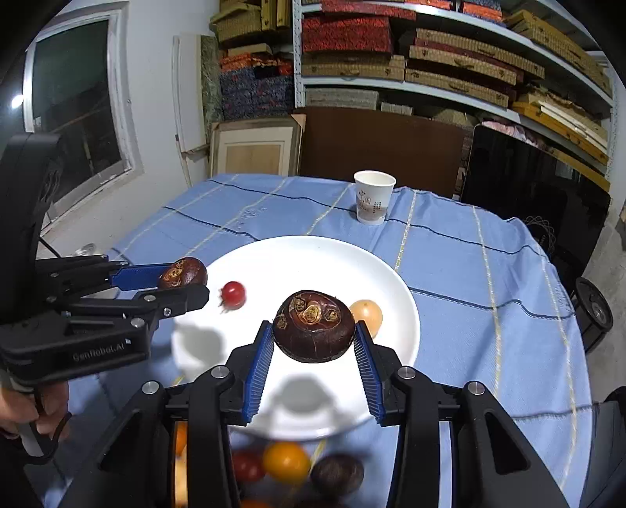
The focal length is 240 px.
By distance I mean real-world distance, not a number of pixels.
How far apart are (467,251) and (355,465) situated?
0.37 meters

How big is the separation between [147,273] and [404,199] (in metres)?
0.50

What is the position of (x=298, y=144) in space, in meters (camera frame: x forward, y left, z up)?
(1.161, 0.085, 0.645)

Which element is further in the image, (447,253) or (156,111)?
(156,111)

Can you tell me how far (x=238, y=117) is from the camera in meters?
1.32

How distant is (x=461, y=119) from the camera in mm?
866

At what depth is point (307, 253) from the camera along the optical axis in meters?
0.33

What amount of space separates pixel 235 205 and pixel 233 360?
0.46m

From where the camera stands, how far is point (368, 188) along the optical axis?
37.3 centimetres

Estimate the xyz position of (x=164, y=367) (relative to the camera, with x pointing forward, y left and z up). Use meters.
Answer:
(0.213, 0.166, -0.112)

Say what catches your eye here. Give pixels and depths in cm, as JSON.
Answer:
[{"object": "small red tomato", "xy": [233, 294], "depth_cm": 26.0}, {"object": "plate", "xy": [297, 258], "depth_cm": 32.6}]

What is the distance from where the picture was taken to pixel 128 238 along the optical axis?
0.40 metres

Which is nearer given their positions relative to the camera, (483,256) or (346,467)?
(346,467)

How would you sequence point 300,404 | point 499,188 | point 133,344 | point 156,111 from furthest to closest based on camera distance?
point 156,111 → point 499,188 → point 300,404 → point 133,344

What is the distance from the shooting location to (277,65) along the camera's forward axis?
47.15 inches

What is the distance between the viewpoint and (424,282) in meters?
0.31

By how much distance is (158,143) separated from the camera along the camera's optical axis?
1.05 meters

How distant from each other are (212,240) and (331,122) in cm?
102.5
